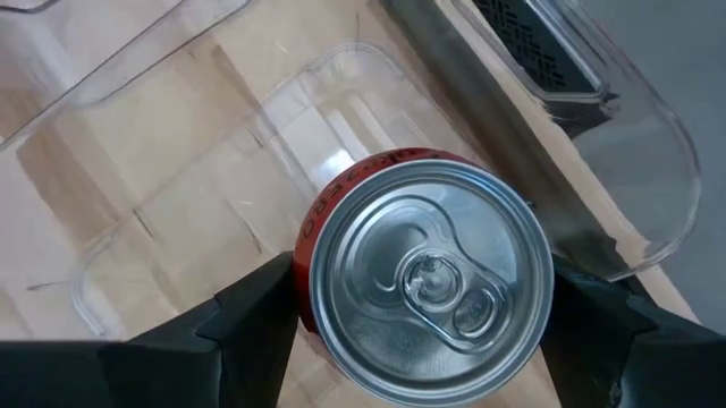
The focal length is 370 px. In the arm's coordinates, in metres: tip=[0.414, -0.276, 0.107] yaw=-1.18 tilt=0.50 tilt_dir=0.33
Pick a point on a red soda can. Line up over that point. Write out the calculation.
Red soda can: at (425, 288)
Spot straight below the gripper: (406, 268)
Gap right in the image ~ 0.001 m
Gap up in the image ~ -0.004 m
Image right, in the arm's axes = (cos(yaw), sin(yaw)) = (cos(-1.18), sin(-1.18)) = (0.381, -0.925)
Image up, in the arm's axes = (-sin(yaw), cos(yaw)) = (0.925, 0.381)
Move = gap right * image right + gap up * image up = 0.001 * (0.381, -0.925) + (-0.004) * (0.925, 0.381) = (-0.003, -0.002) m
Target = tip + move = (0.414, -0.276) + (-0.003, -0.002) = (0.411, -0.278) m
Length of the move = sqrt((-0.003)**2 + (-0.002)**2) = 0.004 m
Lined up already (within 0.02 m)? 0.004 < 0.02, so yes
